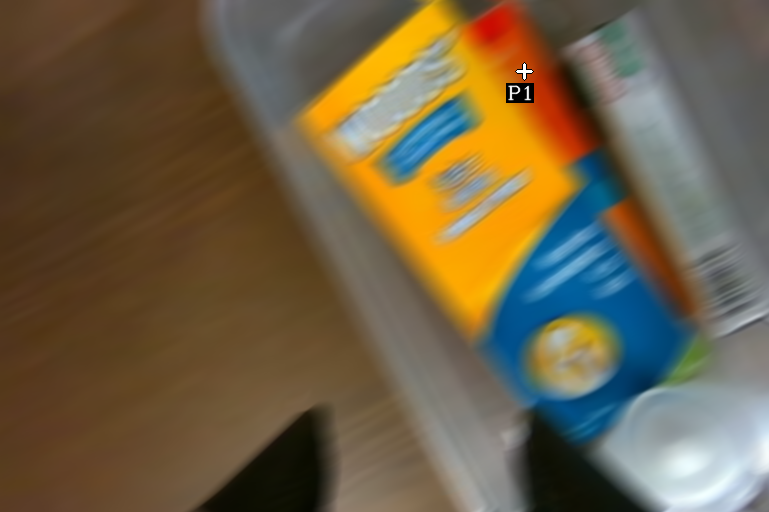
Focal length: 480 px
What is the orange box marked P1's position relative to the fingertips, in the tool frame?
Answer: Move the gripper 1.4 inches right, 2.3 inches up and 4.8 inches forward.
